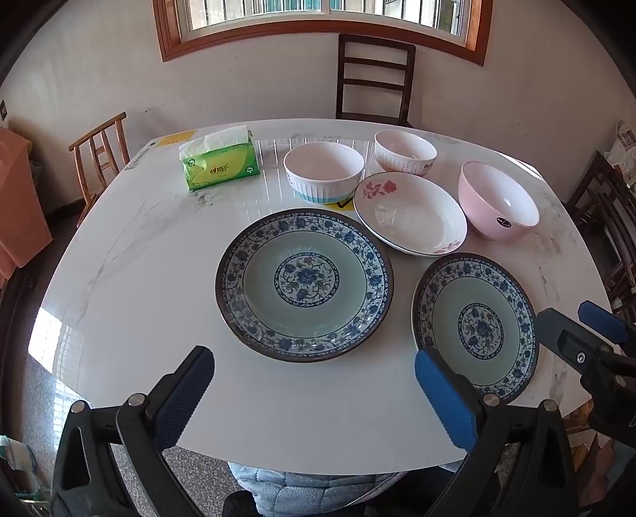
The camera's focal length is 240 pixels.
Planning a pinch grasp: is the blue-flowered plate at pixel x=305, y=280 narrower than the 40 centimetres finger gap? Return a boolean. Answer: True
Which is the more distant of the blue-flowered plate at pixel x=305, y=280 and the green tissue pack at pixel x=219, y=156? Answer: The green tissue pack is farther.
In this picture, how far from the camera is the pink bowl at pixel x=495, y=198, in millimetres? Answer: Depth: 319 millimetres.
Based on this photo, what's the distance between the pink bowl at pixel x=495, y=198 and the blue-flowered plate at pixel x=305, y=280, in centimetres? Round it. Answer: Around 35 centimetres.
